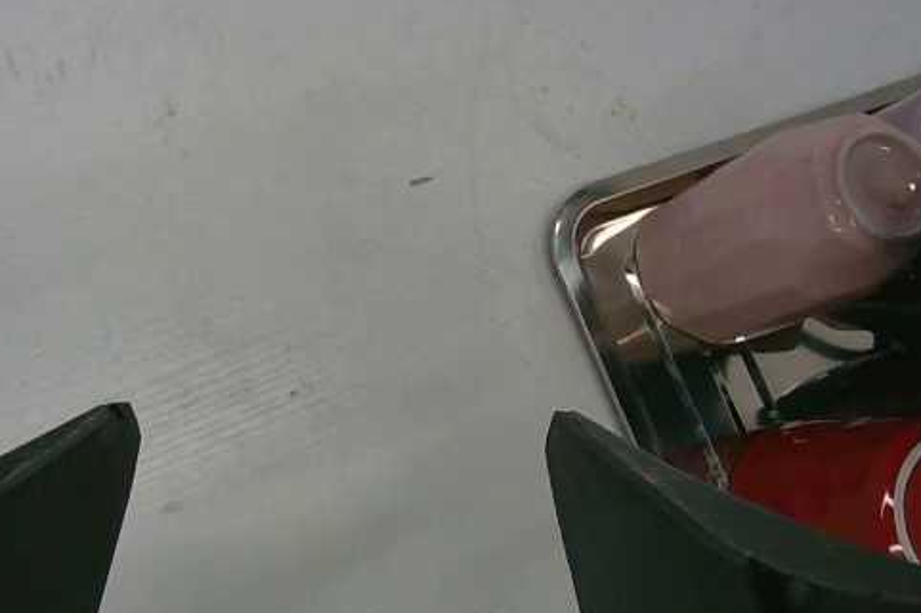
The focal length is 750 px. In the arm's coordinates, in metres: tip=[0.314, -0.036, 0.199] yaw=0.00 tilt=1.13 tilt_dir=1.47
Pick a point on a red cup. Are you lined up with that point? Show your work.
Red cup: pixel (883, 484)
Going straight down, the gripper lands at: (271, 475)
Error right in the image ≈ 0.232 m
Error up in the image ≈ -0.004 m
Image right, in the arm's axes = (cos(yaw), sin(yaw)) = (cos(0.00), sin(0.00)) = (1.000, 0.000)
Image up, in the arm's axes = (-sin(yaw), cos(yaw)) = (0.000, 1.000)
Move = error right × image right + error up × image up = 0.232 × (1.000, 0.000) + (-0.004) × (0.000, 1.000) = (0.232, -0.004) m
Goal = tip + move = (0.314, -0.036) + (0.232, -0.004) = (0.546, -0.040) m
Distance to move = √(0.232² + (-0.004)²) = 0.232 m
Lined up (within 0.02 m)? 0.232 ≥ 0.02, so no
